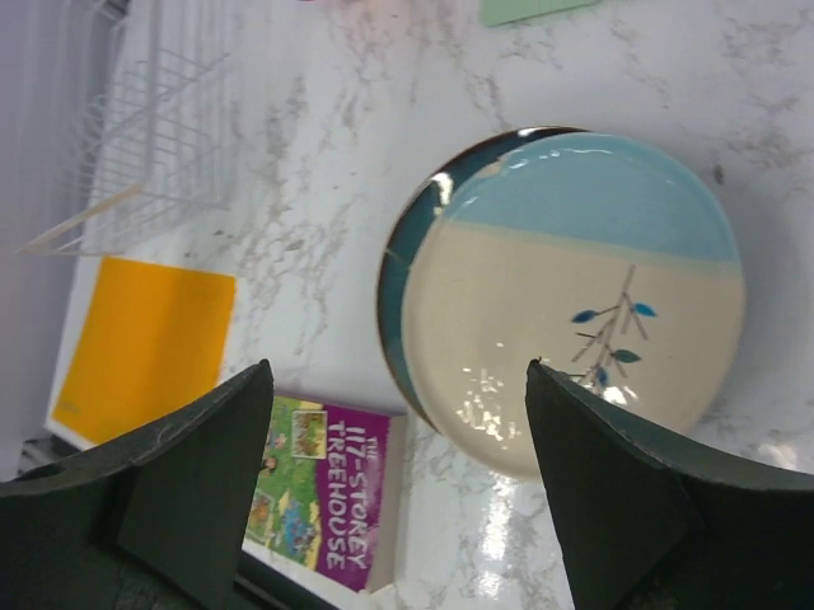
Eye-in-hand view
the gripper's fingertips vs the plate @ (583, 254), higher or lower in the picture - Lower.
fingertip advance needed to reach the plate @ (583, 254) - 0.13 meters.
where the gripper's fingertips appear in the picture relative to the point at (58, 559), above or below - Above.
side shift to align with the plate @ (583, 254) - Right 0.11 meters.
